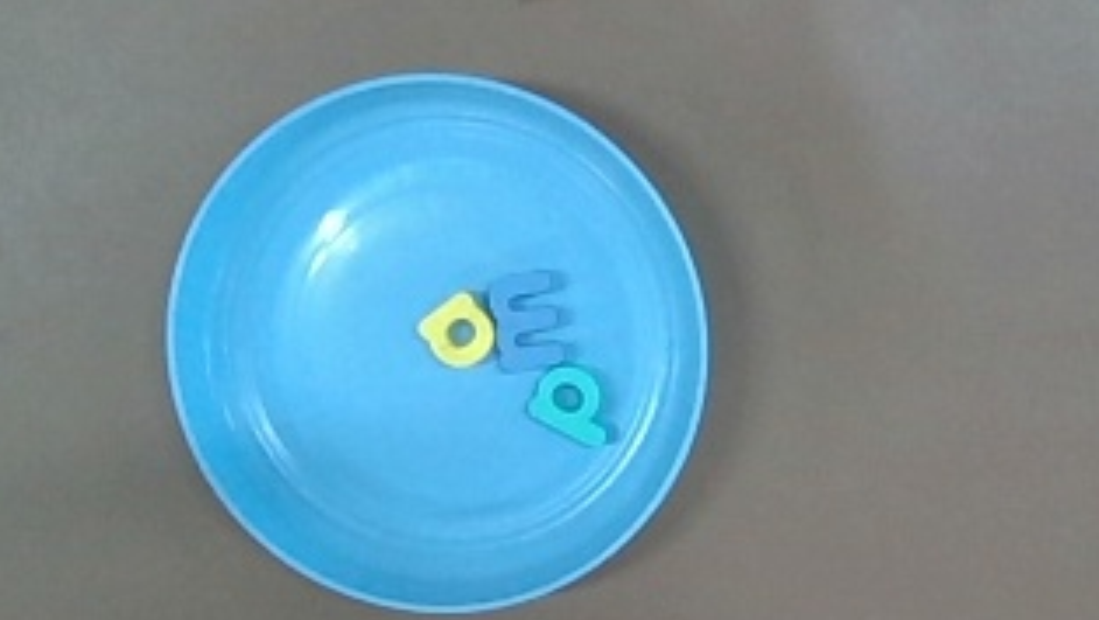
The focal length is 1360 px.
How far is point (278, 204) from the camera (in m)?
0.50
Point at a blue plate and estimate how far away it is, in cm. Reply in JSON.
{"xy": [404, 474], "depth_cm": 52.0}
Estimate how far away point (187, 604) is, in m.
0.53
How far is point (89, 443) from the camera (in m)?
0.52
